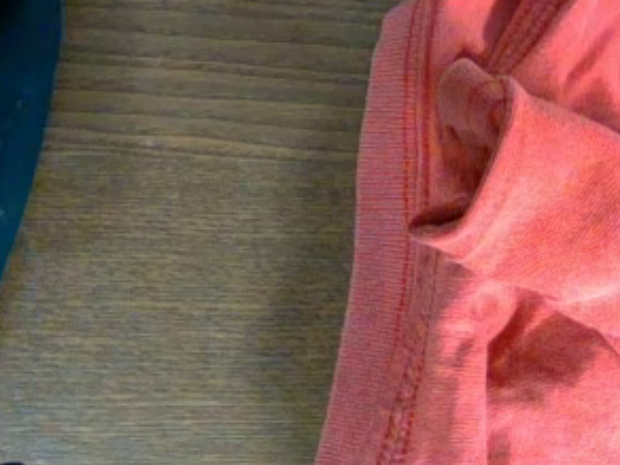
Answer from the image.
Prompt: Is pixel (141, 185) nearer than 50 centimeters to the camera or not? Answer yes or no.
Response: yes

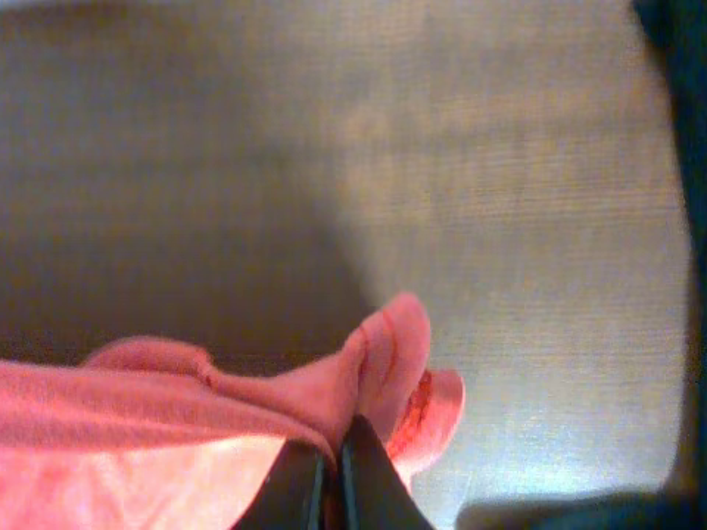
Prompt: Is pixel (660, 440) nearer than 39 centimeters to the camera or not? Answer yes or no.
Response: yes

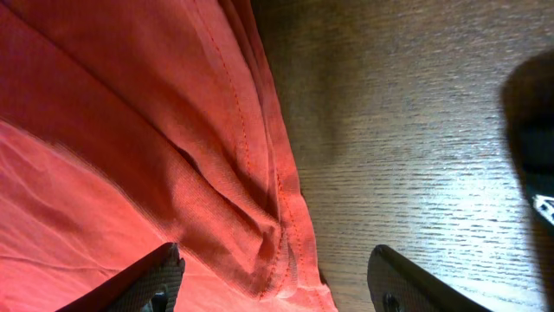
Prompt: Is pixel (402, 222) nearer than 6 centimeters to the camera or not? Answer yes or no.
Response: no

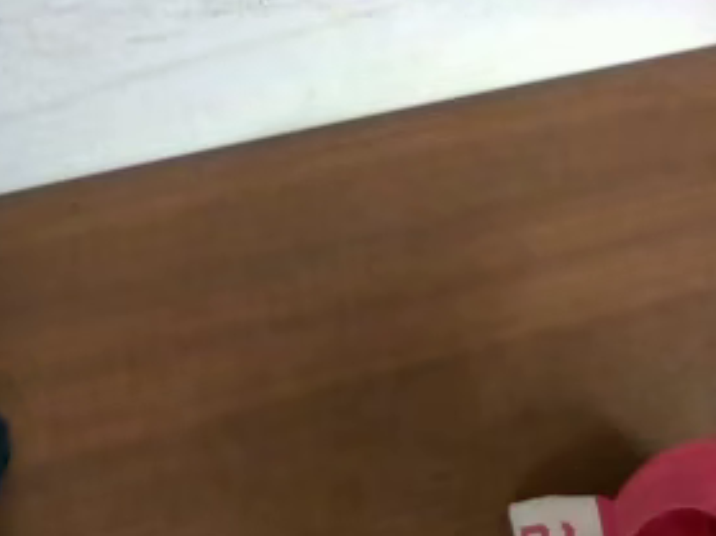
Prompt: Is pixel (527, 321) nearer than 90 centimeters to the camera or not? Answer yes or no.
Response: yes

